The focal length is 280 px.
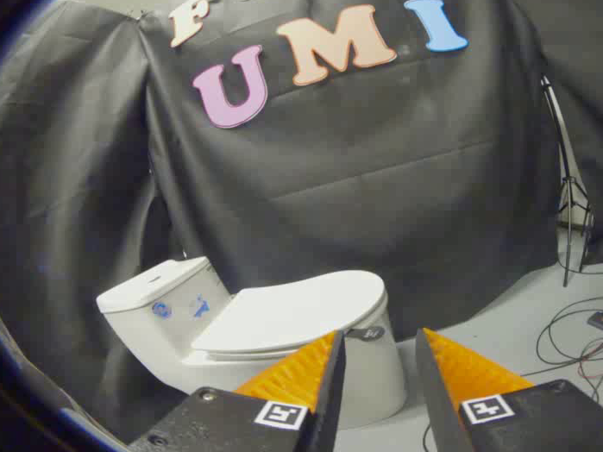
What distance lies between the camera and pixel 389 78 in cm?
74.9

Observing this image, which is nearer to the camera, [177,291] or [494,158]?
[177,291]

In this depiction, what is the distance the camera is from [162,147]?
95.2cm

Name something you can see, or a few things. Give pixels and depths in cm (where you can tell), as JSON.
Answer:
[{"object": "pale floor", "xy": [496, 333]}, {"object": "black cloth wall", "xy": [358, 178], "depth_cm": 85.4}, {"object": "tank", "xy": [155, 298], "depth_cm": 45.7}, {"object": "toilet", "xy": [272, 342]}, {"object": "stand", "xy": [569, 195]}]

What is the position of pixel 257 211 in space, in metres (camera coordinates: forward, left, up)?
(0.967, 0.156, 0.054)

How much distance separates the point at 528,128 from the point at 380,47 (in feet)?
2.083

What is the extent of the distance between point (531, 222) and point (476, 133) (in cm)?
47.0

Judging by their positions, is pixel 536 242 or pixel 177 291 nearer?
pixel 177 291

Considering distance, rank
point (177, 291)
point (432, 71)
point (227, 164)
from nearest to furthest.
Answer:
point (177, 291)
point (432, 71)
point (227, 164)

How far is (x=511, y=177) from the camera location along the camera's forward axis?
2.376 ft

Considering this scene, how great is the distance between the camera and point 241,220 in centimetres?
99.0

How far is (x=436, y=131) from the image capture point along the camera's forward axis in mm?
751

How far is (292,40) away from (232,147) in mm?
482

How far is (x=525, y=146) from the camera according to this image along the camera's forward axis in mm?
702

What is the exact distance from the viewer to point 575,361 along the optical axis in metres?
0.306

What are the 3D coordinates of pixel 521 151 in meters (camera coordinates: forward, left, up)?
(0.691, -0.728, 0.293)

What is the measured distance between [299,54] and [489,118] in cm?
69.5

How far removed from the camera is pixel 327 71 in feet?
2.565
